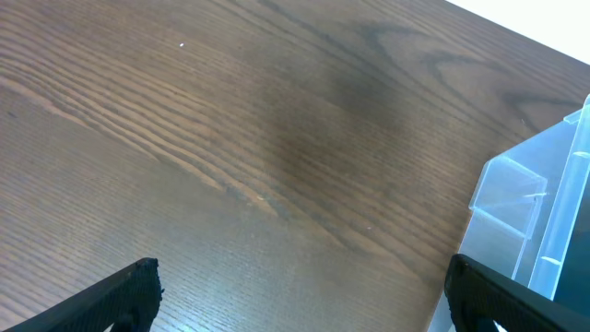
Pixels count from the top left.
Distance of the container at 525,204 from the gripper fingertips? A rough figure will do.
~35cm
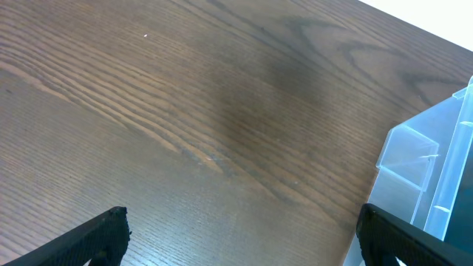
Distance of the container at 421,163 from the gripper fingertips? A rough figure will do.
~35cm
